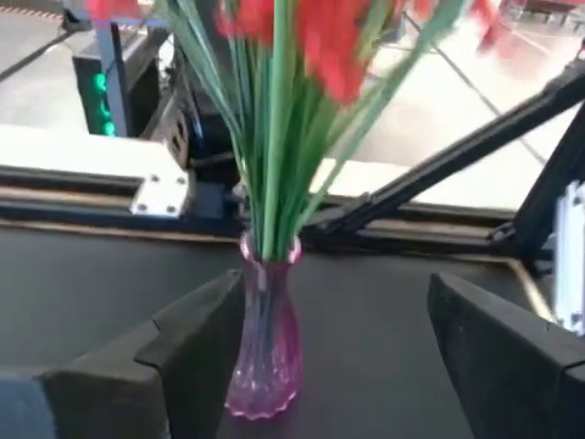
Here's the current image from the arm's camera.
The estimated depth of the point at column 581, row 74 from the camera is 32.3 centimetres.
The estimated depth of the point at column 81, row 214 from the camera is 41.0 centimetres.
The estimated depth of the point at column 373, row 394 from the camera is 30.6 centimetres.
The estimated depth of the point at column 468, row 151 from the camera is 36.8 centimetres.
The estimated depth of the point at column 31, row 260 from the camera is 37.4 centimetres.
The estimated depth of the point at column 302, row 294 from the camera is 37.6 centimetres.
